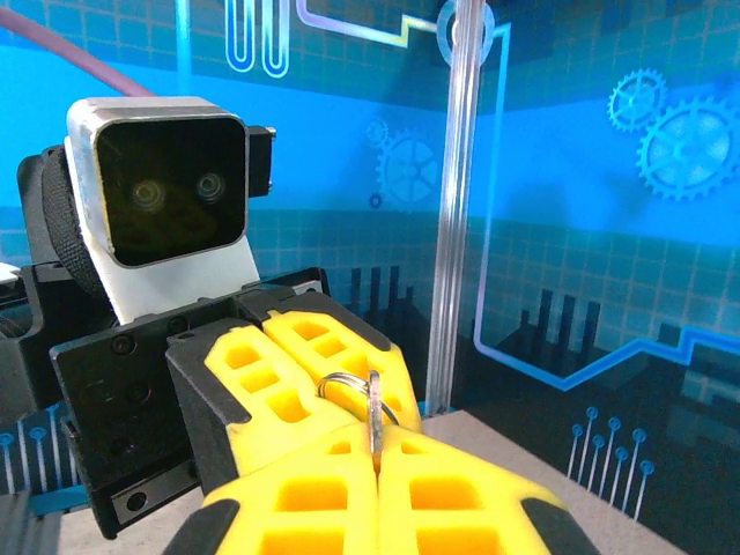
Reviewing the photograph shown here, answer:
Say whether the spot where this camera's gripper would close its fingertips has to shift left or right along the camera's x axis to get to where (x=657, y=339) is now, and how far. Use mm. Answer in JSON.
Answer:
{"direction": "right", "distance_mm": 387}

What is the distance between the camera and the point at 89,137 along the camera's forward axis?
0.359 ft

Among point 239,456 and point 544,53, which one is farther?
point 544,53

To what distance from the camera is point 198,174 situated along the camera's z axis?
0.133 m

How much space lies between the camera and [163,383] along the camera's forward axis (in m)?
0.140

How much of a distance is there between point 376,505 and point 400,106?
84.5 centimetres

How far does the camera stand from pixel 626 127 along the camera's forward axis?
24.99 inches

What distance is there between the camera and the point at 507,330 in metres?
0.844

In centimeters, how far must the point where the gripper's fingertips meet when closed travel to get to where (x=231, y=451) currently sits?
3.6

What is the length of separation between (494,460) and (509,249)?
14.72 inches

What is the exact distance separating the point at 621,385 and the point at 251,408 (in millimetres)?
687

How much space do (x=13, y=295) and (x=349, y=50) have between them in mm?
675

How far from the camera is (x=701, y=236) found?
561 millimetres

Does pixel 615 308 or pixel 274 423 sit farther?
pixel 615 308

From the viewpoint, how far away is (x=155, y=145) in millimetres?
120

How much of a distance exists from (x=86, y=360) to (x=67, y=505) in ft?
2.261

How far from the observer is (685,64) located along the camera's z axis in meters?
0.568

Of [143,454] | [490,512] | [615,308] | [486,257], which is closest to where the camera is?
[490,512]

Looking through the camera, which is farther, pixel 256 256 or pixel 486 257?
pixel 486 257

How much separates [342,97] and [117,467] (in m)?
0.735

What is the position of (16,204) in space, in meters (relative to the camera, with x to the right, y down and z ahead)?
(-0.454, -0.100, 0.572)

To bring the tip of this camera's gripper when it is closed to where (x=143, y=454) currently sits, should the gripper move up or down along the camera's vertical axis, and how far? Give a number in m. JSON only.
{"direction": "down", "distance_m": 0.020}

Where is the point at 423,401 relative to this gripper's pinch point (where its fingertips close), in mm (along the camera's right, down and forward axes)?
(114, 230, 910)

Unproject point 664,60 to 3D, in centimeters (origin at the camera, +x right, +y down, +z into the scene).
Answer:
(38.4, -29.1, 58.8)

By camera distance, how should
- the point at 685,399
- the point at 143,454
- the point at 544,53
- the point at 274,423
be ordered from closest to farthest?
1. the point at 274,423
2. the point at 143,454
3. the point at 685,399
4. the point at 544,53

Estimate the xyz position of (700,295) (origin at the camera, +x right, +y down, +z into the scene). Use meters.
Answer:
(0.414, 0.017, 0.565)

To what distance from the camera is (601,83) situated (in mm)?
661
